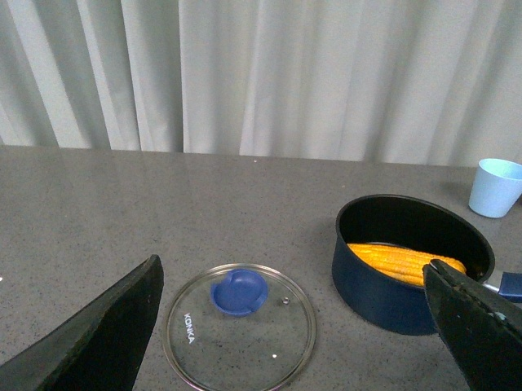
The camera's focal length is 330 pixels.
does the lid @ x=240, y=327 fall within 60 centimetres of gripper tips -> yes
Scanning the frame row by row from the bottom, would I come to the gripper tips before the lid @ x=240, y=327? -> no
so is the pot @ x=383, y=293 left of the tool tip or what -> no
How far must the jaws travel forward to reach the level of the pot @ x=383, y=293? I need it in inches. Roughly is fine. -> approx. 6 inches
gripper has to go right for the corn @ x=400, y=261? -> yes
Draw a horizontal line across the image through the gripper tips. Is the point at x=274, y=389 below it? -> yes
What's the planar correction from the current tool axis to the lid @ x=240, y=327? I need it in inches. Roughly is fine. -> left: 1 inch, down: 9 inches
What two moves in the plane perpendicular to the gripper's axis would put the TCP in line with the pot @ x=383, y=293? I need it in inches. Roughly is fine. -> right: 5 inches, down: 7 inches
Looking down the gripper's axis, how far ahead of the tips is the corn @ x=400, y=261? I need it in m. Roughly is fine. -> approx. 0.21 metres
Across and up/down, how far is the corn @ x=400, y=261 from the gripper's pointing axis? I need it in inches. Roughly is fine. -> right: 6 inches, down: 7 inches
